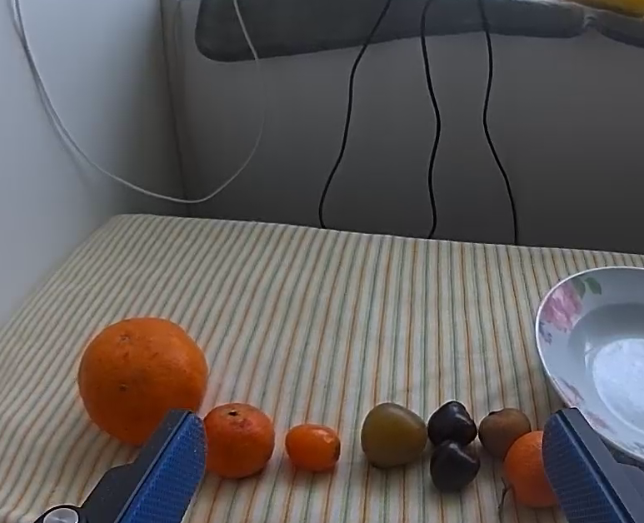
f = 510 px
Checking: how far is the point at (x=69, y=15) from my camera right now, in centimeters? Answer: 38.6
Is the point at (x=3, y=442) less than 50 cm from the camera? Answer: Yes
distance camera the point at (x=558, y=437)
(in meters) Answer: 0.096
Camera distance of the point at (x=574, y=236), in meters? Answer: 0.578
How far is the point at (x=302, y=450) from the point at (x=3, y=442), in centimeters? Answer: 18.8
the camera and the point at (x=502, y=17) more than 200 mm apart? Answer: Yes
